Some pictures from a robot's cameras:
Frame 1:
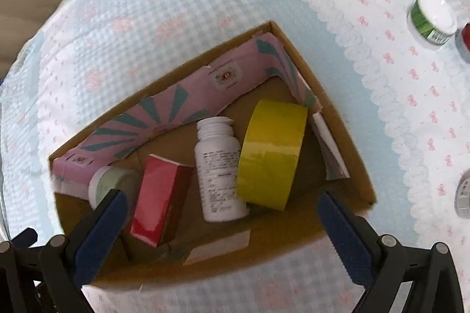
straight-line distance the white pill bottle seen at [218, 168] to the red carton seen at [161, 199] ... 0.077 m
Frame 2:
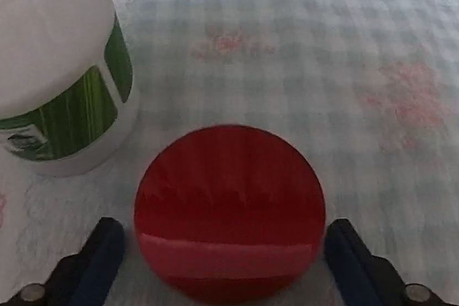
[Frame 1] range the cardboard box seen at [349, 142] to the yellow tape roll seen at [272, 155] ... 0.056 m
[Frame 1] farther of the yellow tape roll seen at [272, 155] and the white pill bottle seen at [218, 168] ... the white pill bottle
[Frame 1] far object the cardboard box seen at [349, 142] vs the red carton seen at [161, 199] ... the red carton
